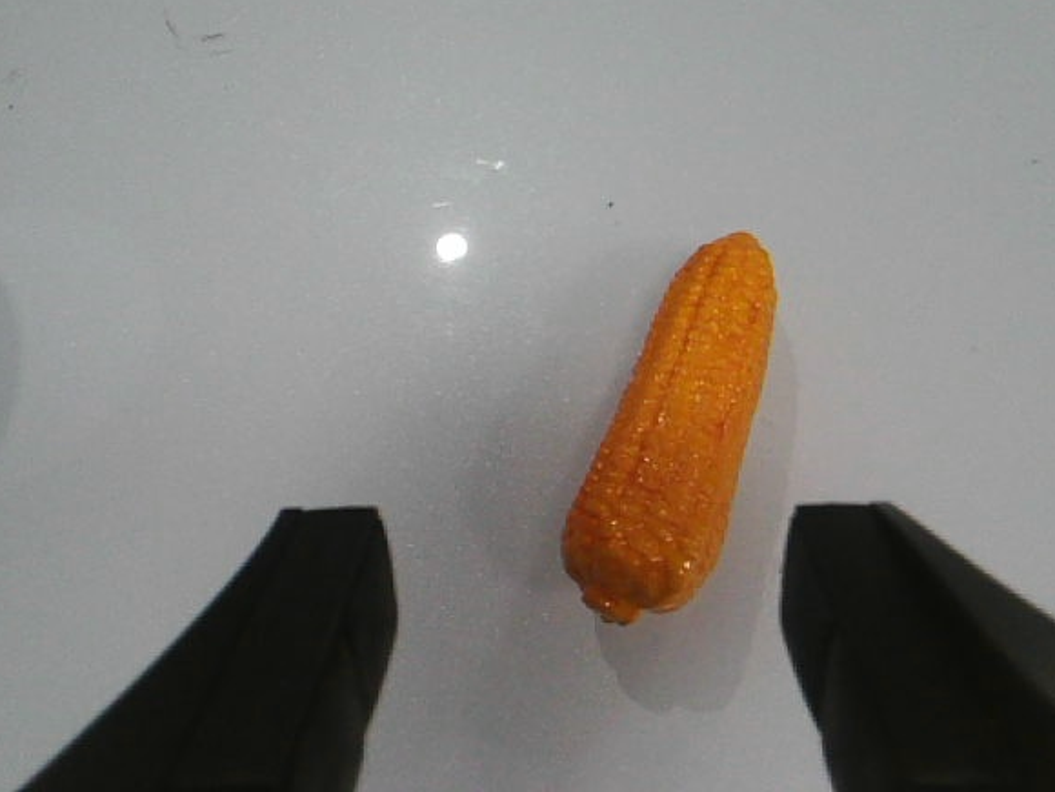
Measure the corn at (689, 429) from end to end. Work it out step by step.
Physical size ≈ 13.2 cm
Edges: (607, 620), (767, 253)
Size in pixels = √((767 - 607)² + (620 - 253)²) = 400 px
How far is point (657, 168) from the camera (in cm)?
36.0
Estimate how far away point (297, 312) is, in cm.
34.4
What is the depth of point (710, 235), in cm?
34.6
